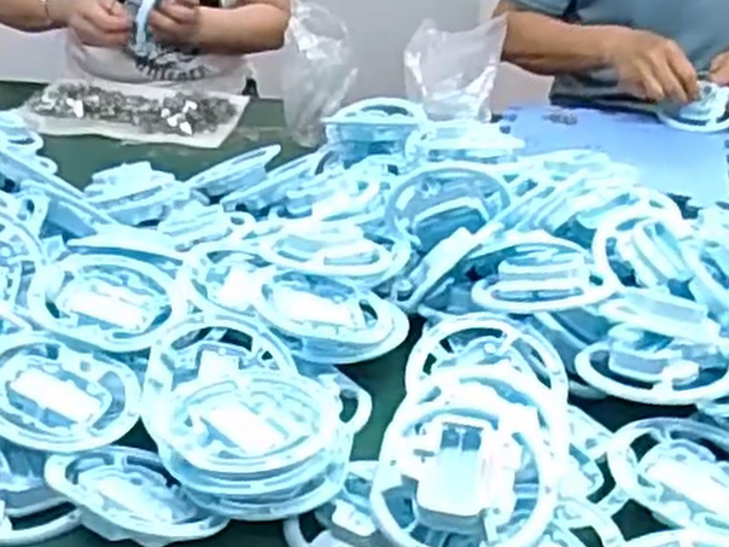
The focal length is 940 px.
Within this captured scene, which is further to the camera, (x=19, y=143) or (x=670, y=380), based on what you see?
(x=19, y=143)

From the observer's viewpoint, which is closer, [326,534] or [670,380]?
[326,534]

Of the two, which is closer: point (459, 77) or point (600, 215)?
point (600, 215)

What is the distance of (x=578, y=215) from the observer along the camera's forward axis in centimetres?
82.1

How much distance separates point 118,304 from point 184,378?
0.294ft

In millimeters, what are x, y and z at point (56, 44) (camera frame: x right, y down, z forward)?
(-532, -395, 1612)

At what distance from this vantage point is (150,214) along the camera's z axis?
0.878m

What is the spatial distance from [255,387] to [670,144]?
81.9cm

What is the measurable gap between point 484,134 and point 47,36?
966mm

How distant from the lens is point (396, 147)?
0.992 meters

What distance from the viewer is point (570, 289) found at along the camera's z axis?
2.279ft

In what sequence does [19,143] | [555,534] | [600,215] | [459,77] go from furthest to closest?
[459,77] > [19,143] > [600,215] > [555,534]

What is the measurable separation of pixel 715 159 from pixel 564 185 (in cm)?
45.6

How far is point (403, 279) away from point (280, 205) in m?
0.192

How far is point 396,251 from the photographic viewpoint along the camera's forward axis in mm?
788

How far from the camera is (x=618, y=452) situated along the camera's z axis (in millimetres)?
589

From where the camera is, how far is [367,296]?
735 mm

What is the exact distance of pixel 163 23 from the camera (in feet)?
4.239

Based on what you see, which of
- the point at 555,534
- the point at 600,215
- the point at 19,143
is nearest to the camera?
the point at 555,534

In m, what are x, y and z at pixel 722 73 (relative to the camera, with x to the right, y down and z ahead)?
(0.509, -0.285, 1.360)

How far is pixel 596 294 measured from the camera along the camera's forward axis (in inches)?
27.66

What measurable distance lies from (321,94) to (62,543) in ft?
2.353

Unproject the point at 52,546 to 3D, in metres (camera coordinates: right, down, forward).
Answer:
(-0.175, 0.153, 0.520)
